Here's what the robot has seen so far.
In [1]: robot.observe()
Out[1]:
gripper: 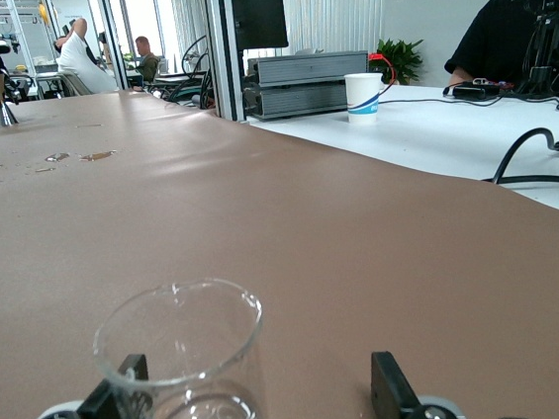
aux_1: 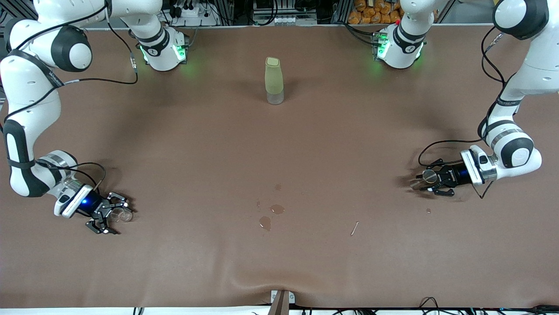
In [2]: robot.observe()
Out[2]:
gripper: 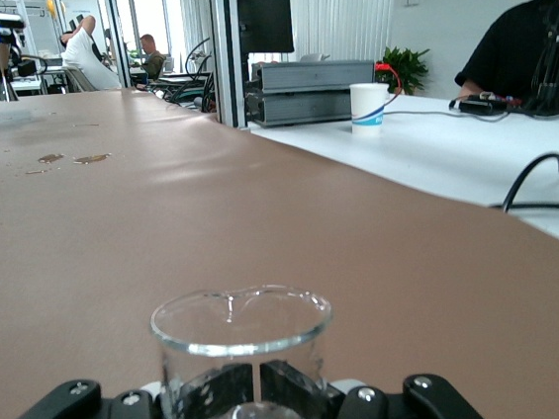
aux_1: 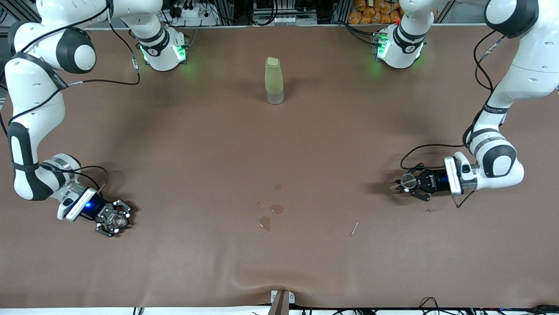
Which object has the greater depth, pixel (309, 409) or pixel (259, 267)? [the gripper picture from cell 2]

Pixel (259, 267).

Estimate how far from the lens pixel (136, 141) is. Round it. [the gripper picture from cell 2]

66 cm.

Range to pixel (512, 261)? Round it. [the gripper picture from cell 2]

25 cm.

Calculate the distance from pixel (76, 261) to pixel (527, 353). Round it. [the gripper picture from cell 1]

28 cm.

